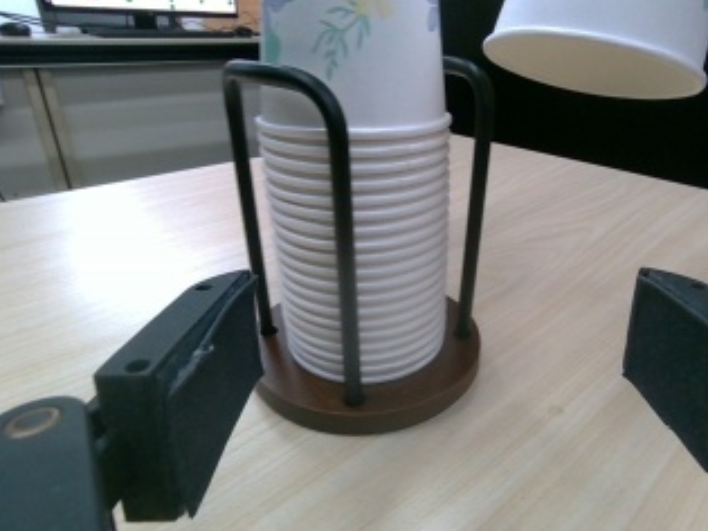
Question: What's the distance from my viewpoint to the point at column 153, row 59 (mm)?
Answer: 1447 mm.

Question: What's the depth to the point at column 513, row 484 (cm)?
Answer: 16.5 cm.

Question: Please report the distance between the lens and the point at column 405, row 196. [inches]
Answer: 6.6 in.

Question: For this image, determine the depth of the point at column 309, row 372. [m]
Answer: 0.207 m.

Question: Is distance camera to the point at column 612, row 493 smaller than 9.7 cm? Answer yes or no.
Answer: No.

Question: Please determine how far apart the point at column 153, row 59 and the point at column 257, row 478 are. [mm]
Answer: 1534 mm.

